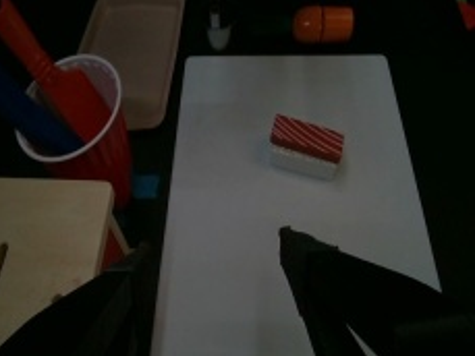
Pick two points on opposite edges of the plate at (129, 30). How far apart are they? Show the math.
Actual size ≈ 13.1 cm
Edges: (79, 47), (173, 64)
Size in the image = √((173 - 79)² + (64 - 47)²) = 96 px
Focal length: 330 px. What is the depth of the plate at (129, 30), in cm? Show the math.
Depth = focal length × actual size / size in the image = 330 × 13.1 / 96 = 45.0 cm
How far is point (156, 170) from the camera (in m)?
0.357
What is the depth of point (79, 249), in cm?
21.5
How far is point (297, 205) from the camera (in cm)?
32.5
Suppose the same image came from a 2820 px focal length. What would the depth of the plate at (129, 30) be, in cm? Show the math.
Depth = focal length × actual size / size in the image = 2820 × 13.1 / 96 = 384.8 cm
